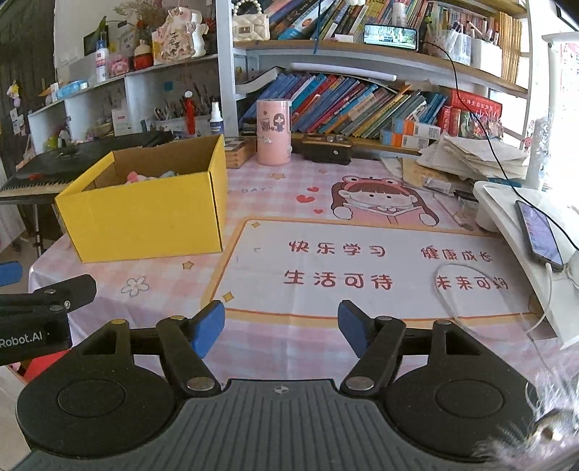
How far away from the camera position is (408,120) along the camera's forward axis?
25.92 inches

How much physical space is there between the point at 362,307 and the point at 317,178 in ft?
1.168

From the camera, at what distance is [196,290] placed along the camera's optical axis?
30.4 centimetres

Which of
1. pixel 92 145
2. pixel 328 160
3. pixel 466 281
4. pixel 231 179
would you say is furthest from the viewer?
pixel 92 145

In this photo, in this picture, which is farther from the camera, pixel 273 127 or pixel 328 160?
pixel 328 160

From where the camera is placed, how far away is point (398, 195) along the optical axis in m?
0.508

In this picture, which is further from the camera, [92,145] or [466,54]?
[92,145]

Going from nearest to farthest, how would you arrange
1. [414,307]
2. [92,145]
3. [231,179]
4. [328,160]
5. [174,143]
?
[414,307] < [174,143] < [231,179] < [328,160] < [92,145]

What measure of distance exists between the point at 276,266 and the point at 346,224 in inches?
5.73

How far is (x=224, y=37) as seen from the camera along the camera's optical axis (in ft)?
1.849

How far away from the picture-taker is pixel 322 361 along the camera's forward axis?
0.802ft

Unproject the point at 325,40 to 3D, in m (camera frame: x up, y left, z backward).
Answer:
(0.519, -0.119, -0.555)

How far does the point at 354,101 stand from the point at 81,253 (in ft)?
2.484

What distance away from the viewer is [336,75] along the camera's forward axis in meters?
0.666

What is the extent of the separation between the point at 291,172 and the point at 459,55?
573 mm

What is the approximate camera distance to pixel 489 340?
222 mm

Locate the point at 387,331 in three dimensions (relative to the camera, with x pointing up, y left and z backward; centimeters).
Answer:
(-3.0, -3.5, -8.1)

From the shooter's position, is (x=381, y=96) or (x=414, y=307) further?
(x=381, y=96)

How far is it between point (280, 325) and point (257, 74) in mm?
902

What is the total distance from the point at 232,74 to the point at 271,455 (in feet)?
2.552

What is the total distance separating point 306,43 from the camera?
0.562 m

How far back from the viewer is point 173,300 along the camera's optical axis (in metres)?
0.290

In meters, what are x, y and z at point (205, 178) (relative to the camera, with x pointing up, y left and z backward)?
(0.071, 0.085, -0.298)
